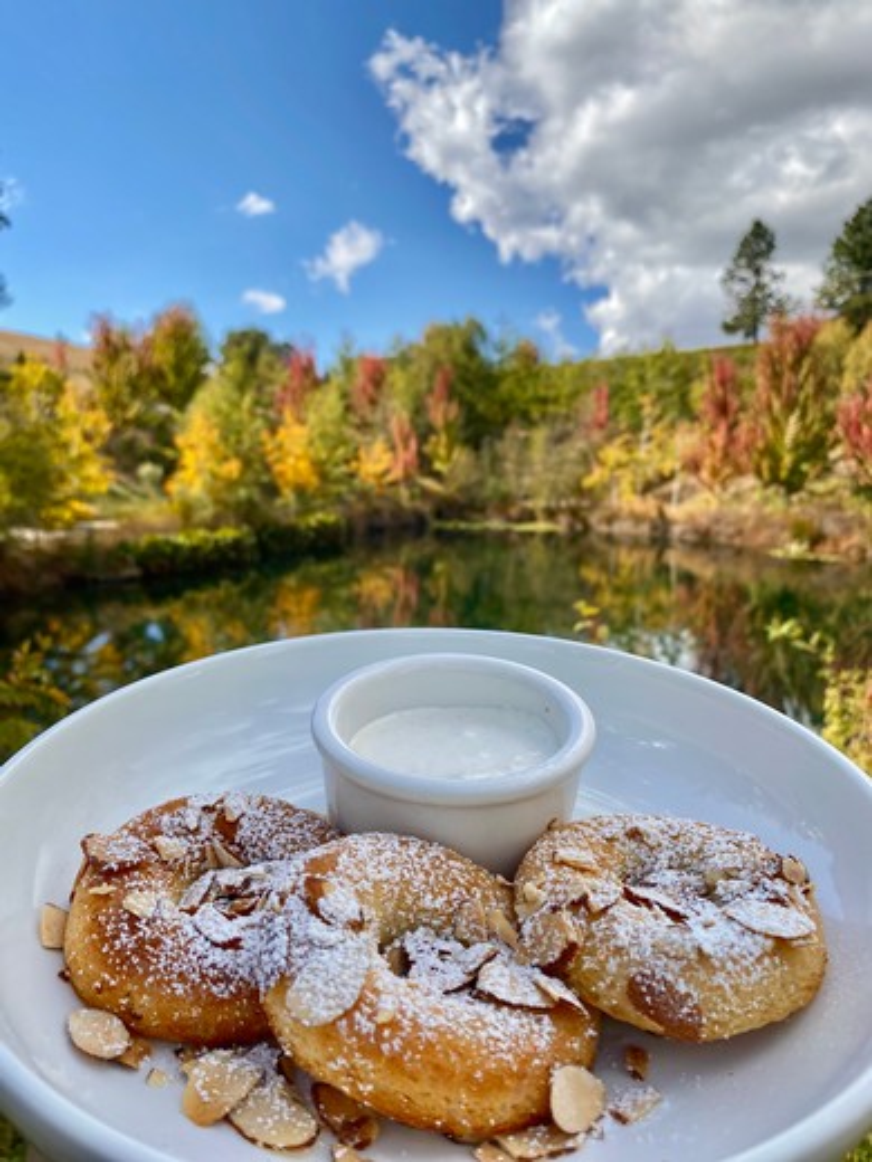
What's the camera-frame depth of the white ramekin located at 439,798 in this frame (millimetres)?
254
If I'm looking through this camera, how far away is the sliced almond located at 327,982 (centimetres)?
19
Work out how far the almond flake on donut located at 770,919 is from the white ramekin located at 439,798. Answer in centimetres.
9
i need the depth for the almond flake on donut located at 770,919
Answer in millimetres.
208
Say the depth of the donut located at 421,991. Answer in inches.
8
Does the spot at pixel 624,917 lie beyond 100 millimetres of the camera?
Yep.
